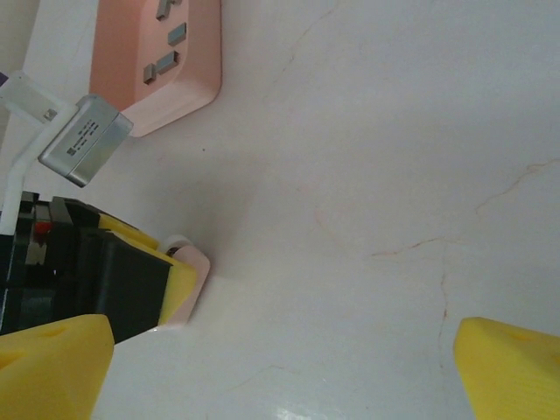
**Question:** Which of the staples located at (x=171, y=35) or the salmon-pink rectangular tray located at (x=201, y=80) is the shorter distance from the camera?
**Answer:** the salmon-pink rectangular tray

**Question:** Is the distance from the camera to point (x=28, y=213) smaller than the distance from the camera to point (x=553, y=95)? Return a boolean.
**Answer:** false

**Question:** Determine whether point (x=211, y=164) is positioned at a distance of less than 560 millimetres from the camera. Return a boolean.
**Answer:** true

**Question:** What's the z-distance of point (x=480, y=139) from the camera? Report lengths in mm. No need to be exact.
**Answer:** 165 millimetres

**Question:** What's the depth to point (x=483, y=273)? Report lengths in mm. No need to be exact.
**Answer:** 153 millimetres

